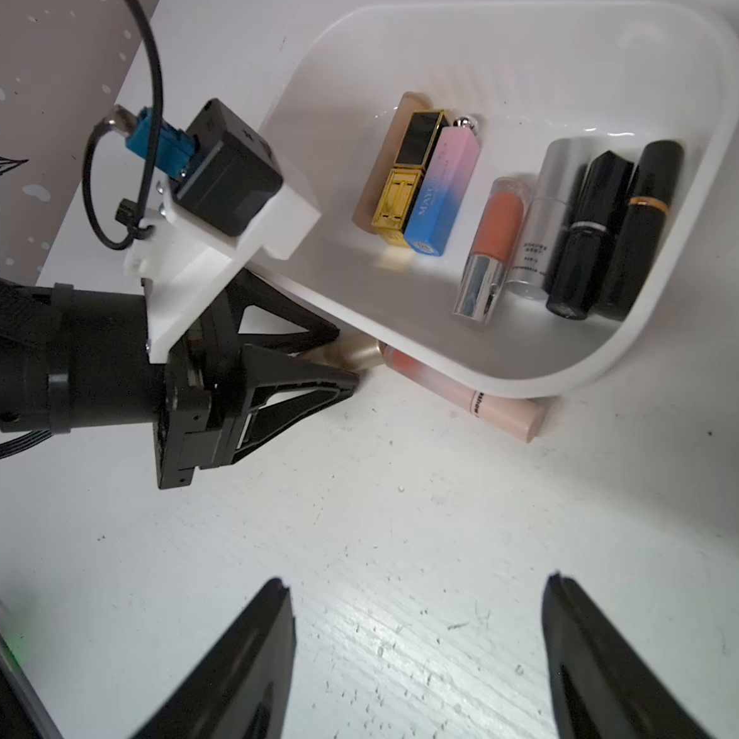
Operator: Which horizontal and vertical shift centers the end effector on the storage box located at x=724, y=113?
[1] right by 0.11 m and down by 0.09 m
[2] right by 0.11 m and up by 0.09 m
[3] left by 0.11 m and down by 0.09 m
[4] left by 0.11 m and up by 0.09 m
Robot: 2
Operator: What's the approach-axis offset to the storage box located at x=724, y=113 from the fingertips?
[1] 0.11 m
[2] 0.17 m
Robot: 1
